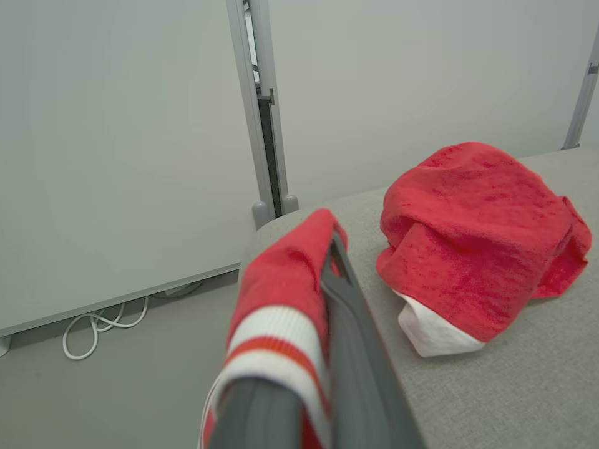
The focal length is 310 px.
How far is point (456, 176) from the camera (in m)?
0.24
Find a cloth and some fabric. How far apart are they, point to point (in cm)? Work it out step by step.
Cloth: at (489, 237), depth ~ 20.2 cm
Fabric: at (594, 378), depth ~ 19.6 cm
Offset in the image plane ~ 12.0 cm
Depth offset = 20.2 - 19.6 = 0.6 cm
Straight-line distance = sqrt(offset in the image plane**2 + depth offset**2) = sqrt(12.0**2 + 0.6**2) = 12.0 cm
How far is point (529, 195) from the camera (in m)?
0.21
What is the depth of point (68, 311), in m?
0.71
